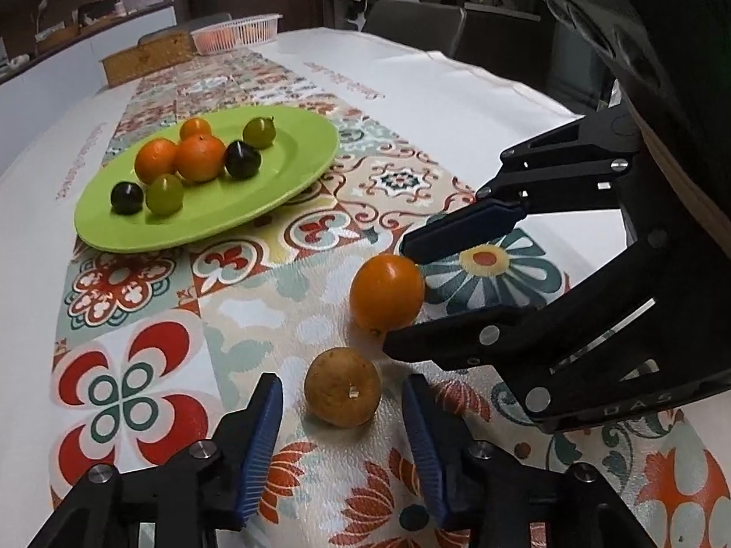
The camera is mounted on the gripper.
Q: With columns numbered from the left edge, is the column shift that would bring the green tomato near [166, 194] to the centre negative or positive?
A: positive
Q: If we cropped this photo down to only its left half, would the wicker box near [163, 52] still be in it?
A: yes
